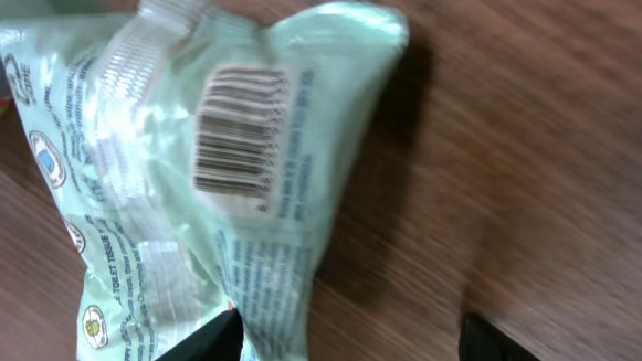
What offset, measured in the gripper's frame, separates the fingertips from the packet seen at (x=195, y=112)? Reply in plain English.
To bring the fingertips to the packet seen at (x=195, y=112), the gripper must move 29 millimetres left, 58 millimetres up and 5 millimetres back.
